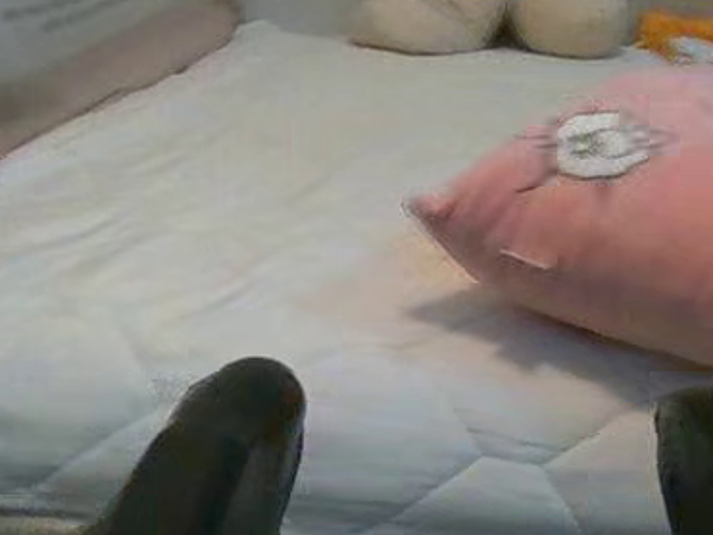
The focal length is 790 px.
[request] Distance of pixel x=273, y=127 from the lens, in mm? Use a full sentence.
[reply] From the lens, pixel x=273, y=127 is about 895 millimeters away.
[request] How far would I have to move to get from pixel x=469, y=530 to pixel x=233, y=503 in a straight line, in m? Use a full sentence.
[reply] The actual distance between pixel x=469, y=530 and pixel x=233, y=503 is close to 0.380 meters.
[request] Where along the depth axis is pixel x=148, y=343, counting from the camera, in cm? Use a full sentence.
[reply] Measured from the camera, pixel x=148, y=343 is 48.7 centimeters away.
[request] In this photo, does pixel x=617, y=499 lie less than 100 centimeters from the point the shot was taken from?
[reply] Yes
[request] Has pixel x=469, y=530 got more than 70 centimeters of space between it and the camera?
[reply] No
